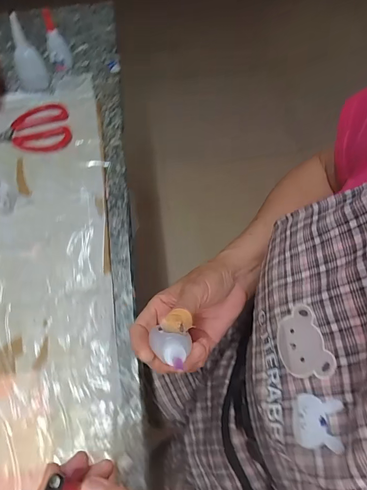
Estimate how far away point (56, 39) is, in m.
0.52
